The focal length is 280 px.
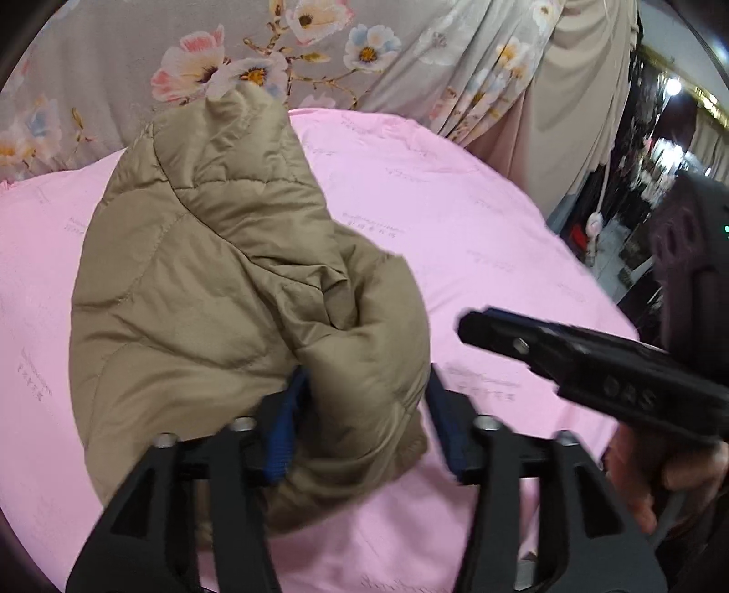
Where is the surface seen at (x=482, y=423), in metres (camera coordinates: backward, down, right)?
(-0.069, 0.036, 0.034)

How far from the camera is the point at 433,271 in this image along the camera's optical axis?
430mm

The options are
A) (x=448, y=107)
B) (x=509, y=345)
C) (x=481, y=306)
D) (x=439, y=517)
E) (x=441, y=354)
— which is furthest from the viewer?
(x=448, y=107)

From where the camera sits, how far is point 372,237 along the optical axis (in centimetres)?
44.3

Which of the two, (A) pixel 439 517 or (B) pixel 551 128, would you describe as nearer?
(A) pixel 439 517

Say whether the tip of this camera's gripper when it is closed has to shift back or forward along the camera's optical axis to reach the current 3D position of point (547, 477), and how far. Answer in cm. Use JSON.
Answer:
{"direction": "back", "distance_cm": 7.8}

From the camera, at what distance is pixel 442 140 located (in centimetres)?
80.6

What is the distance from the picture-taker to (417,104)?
2.432ft

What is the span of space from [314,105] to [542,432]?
883 millimetres

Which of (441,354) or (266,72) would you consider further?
(266,72)

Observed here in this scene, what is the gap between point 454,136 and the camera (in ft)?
2.803

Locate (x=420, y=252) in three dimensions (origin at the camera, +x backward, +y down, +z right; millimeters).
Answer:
(-452, -72, 94)

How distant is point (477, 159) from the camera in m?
0.876

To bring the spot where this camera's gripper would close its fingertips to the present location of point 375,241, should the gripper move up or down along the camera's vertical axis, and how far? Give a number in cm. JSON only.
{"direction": "up", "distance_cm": 12.2}

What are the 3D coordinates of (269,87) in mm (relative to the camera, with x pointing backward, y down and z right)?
(-540, -532, -241)

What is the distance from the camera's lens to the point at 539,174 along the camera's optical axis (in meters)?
0.895

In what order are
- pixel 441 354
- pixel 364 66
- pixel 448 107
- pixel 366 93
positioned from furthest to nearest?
pixel 448 107 > pixel 366 93 > pixel 364 66 > pixel 441 354

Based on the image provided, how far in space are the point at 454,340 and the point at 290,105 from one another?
28.24 inches

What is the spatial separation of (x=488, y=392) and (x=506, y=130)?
0.933 meters

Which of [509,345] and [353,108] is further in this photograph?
[353,108]

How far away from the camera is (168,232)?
0.121 m

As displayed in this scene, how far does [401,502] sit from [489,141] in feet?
3.611

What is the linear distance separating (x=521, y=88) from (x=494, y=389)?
90.8cm

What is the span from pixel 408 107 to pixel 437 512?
0.981m

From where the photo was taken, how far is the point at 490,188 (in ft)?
2.446

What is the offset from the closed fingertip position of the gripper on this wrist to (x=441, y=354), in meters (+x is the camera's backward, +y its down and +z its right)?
(-0.204, 0.037, 0.096)

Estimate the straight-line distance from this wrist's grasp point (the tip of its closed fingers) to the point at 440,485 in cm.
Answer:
19.9
